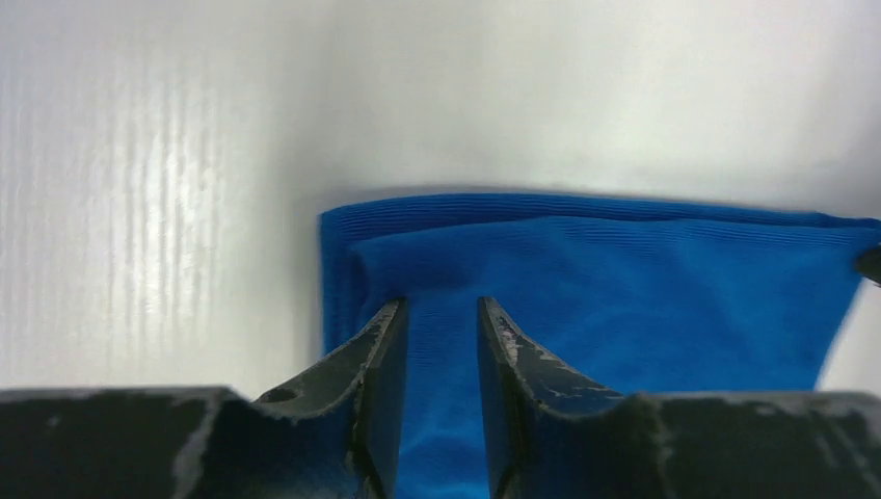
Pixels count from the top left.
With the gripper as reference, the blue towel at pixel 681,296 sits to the right.
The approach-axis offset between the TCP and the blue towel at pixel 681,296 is 1.4 in.
